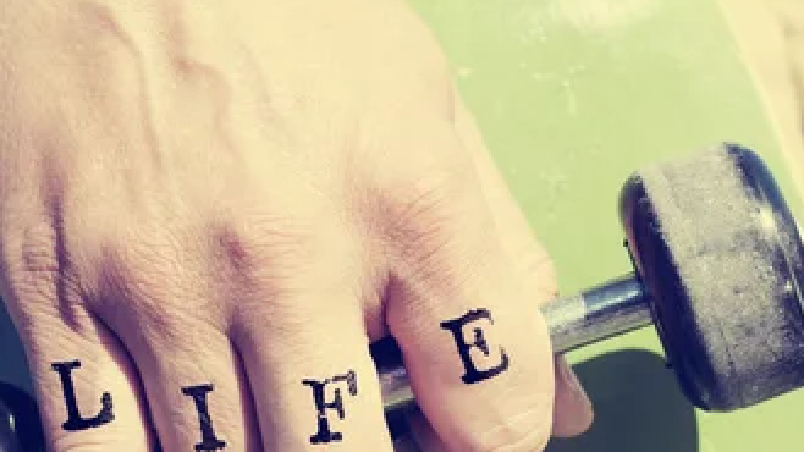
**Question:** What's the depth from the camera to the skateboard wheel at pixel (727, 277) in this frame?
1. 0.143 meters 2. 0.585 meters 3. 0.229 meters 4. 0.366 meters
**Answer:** 4. 0.366 meters

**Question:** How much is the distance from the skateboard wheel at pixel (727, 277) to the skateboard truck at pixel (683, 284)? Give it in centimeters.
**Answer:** 0.9 centimeters

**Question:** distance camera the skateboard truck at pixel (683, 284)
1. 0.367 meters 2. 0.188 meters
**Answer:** 1. 0.367 meters

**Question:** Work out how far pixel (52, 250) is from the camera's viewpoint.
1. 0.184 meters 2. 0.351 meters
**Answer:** 2. 0.351 meters

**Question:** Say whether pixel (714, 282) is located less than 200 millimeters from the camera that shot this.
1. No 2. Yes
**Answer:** 1. No

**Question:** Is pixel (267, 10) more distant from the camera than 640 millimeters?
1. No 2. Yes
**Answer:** 1. No

